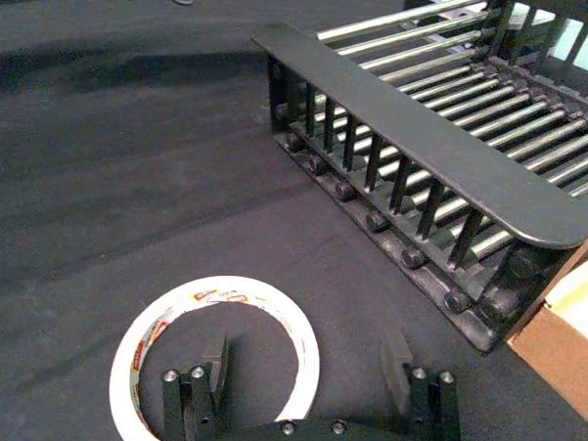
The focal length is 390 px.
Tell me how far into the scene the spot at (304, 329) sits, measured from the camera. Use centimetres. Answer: I'd estimate 18.1 cm.
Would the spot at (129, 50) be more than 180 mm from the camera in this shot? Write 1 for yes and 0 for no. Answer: 1
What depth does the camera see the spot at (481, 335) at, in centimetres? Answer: 18.3 cm.
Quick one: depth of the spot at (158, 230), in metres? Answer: Close to 0.246 m.
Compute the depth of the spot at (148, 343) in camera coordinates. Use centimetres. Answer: 18.8 cm.
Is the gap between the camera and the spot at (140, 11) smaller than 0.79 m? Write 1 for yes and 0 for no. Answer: 1
